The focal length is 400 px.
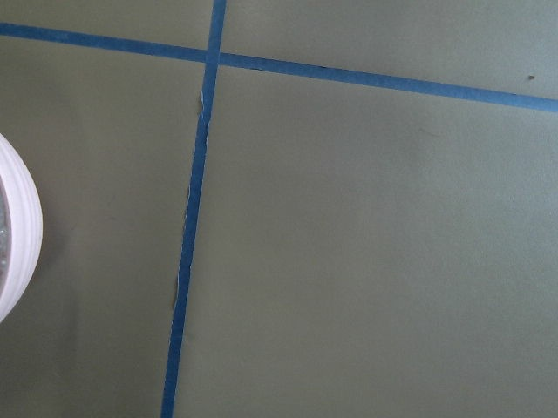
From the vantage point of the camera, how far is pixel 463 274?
33.5 cm

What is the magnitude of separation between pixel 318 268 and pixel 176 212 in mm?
124

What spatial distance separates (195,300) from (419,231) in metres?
0.193

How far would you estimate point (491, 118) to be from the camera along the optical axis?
13.04 inches

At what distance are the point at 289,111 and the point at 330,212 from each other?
0.088 metres

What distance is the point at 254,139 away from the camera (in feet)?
1.071

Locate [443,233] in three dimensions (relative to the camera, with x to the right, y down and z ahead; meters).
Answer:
(0.135, 0.022, 0.333)

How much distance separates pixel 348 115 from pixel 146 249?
0.646ft

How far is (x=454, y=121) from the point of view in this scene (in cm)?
33.0

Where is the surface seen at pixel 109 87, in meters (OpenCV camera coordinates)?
(-0.136, -0.096, 0.321)

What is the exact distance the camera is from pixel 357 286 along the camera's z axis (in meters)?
0.333

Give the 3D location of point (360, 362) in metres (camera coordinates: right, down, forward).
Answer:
(0.067, 0.129, 0.335)

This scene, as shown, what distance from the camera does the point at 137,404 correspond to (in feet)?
1.084

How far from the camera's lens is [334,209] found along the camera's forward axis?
0.330m

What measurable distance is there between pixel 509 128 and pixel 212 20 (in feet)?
0.846

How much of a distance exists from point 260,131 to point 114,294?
17.8 cm

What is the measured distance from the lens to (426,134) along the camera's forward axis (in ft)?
1.083

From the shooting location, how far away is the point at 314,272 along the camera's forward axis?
1.088 ft
